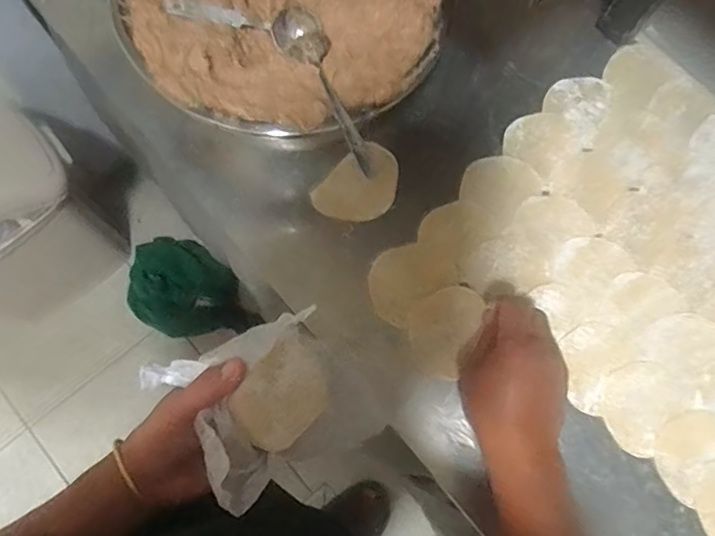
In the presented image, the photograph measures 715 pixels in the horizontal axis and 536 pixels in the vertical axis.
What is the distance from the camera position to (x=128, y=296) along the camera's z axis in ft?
4.31

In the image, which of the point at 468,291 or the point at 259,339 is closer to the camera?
the point at 259,339

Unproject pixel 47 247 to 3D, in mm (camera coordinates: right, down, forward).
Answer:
(-702, -47, 1218)

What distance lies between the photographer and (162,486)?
40.6 cm

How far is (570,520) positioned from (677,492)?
0.539 feet

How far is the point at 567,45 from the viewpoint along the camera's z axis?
0.58m

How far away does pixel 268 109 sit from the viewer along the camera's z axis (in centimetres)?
42.3

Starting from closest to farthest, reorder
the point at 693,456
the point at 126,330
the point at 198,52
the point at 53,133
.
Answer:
the point at 198,52 < the point at 693,456 < the point at 53,133 < the point at 126,330

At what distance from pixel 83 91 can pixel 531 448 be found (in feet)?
3.34

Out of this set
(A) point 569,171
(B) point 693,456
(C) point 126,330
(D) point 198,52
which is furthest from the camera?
(C) point 126,330

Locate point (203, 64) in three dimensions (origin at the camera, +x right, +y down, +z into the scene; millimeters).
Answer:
(-124, -164, 434)

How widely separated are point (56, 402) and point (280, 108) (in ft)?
3.83

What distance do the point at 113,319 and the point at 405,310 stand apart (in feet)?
3.39

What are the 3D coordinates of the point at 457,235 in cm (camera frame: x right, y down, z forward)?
(9.8, -3.3, 53.0)

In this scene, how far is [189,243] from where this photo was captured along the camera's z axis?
1.28 m

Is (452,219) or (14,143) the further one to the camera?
(14,143)

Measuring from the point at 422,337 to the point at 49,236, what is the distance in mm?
1064

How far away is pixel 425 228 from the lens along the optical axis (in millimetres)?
532

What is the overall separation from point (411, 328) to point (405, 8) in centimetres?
28.4

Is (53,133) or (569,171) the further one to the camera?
(53,133)

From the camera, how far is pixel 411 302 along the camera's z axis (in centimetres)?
50.9

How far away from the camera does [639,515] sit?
47.4cm

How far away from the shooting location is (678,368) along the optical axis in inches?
19.96
